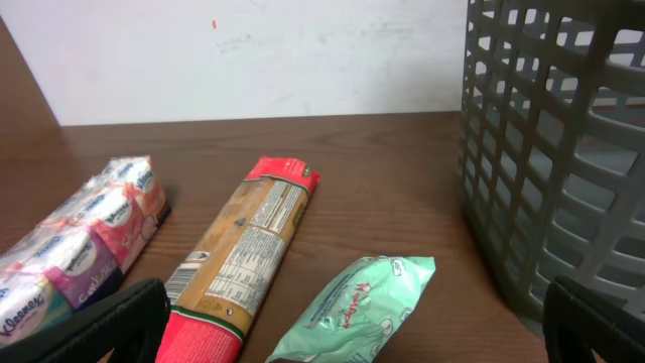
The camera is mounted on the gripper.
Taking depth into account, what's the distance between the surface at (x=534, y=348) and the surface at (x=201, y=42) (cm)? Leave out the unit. 60
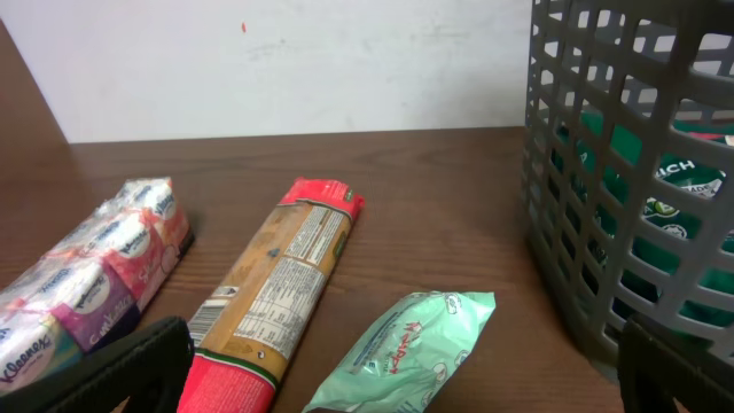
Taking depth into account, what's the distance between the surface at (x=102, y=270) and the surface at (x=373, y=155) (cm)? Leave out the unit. 36
